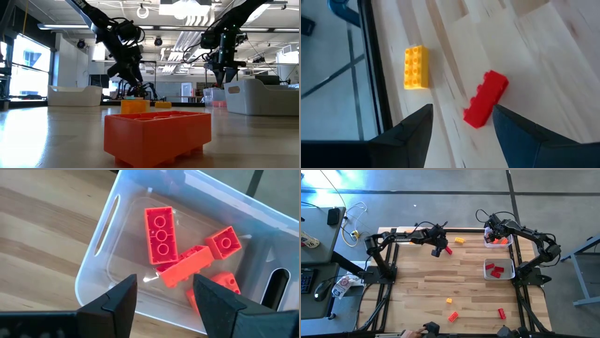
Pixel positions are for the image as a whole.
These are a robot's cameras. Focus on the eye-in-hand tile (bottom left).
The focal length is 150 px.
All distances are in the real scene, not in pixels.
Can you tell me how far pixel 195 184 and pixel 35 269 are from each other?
0.206 m

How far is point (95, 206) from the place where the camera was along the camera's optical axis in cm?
19.1

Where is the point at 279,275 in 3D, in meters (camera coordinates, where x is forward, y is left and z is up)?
(0.172, -0.147, -0.024)

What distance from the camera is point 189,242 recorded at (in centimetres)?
20.9

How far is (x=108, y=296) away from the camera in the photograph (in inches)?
2.80

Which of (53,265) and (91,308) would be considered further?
(53,265)

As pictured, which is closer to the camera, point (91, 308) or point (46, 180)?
point (91, 308)

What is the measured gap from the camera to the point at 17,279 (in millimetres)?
180

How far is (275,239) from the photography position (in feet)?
0.631

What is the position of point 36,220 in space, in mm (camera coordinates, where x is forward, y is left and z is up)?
(181, 139, 41)

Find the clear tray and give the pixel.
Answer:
(95, 270)

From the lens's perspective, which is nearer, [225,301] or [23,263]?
[225,301]

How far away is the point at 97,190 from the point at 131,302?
6.32 inches

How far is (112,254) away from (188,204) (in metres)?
0.119

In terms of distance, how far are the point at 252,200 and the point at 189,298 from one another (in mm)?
133

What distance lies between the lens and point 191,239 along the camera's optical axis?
0.209 meters

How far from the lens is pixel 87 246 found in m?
0.191

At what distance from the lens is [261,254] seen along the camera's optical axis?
0.212m
